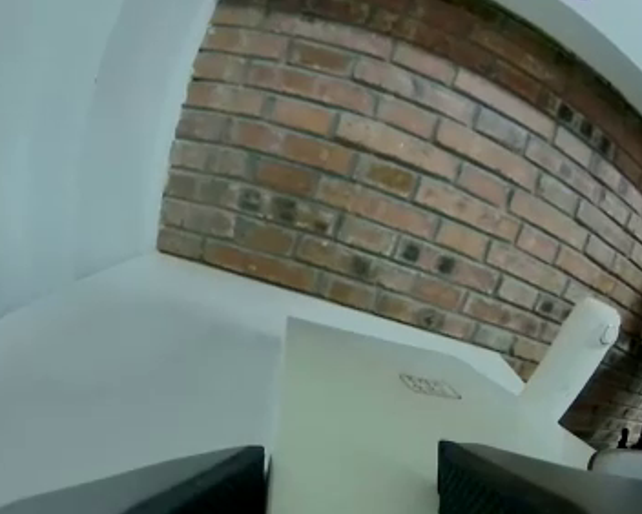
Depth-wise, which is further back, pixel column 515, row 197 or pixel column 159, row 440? pixel column 515, row 197
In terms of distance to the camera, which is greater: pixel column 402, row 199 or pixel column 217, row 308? pixel column 402, row 199
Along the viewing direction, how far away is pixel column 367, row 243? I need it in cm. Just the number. 56.5
